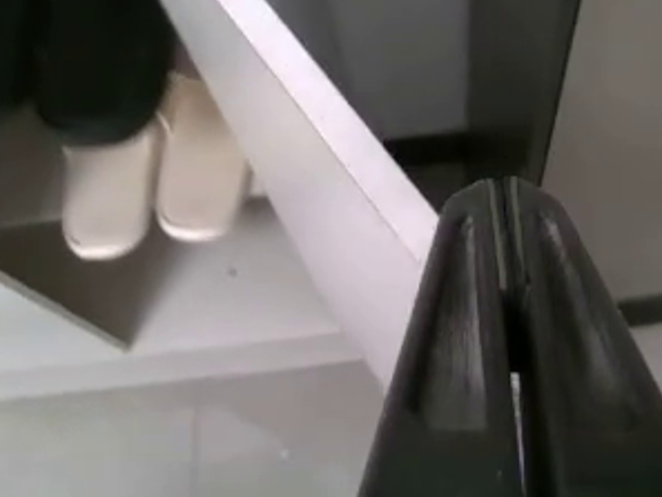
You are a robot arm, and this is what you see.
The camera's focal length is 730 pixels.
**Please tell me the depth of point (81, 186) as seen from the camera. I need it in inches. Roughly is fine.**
Looks like 26 in.

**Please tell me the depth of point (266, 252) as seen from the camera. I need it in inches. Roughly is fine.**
Looks like 34 in.

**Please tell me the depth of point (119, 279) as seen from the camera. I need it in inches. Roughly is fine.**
Looks like 35 in.

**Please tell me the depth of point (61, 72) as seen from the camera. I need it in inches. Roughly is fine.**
Looks like 19 in.

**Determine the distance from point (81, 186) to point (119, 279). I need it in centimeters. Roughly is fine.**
Somewhere around 24 cm.

